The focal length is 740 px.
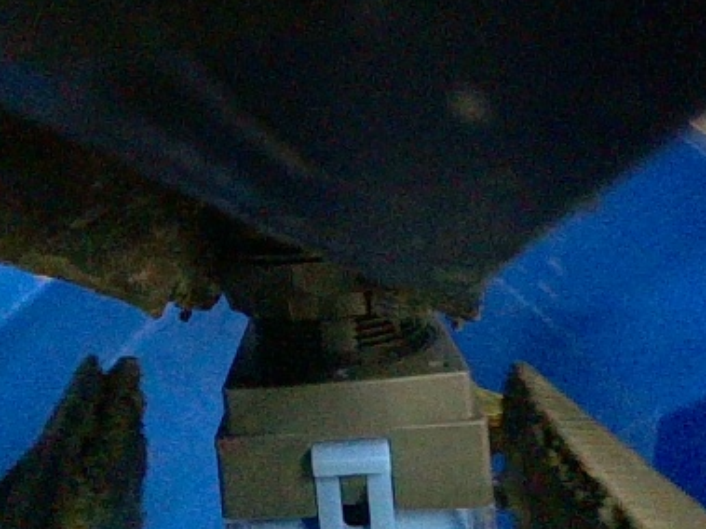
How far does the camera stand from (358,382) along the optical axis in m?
0.093

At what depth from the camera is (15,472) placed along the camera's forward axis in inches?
2.90

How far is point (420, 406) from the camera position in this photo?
0.308 ft

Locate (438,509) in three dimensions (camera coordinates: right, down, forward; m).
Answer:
(0.010, 0.030, 0.096)

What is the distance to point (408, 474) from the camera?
95mm

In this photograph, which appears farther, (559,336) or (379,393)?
(559,336)

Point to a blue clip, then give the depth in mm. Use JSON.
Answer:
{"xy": [356, 492], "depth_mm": 95}

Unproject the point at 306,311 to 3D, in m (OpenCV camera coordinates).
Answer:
(-0.006, 0.006, 0.098)

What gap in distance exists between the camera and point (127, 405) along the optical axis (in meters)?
0.084

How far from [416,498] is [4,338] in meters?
0.130

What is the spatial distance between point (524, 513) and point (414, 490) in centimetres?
1.4

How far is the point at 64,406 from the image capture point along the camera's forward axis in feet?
0.271

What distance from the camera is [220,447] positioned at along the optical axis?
9.4 centimetres

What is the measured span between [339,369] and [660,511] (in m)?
0.037

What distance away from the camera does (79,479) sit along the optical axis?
74 mm
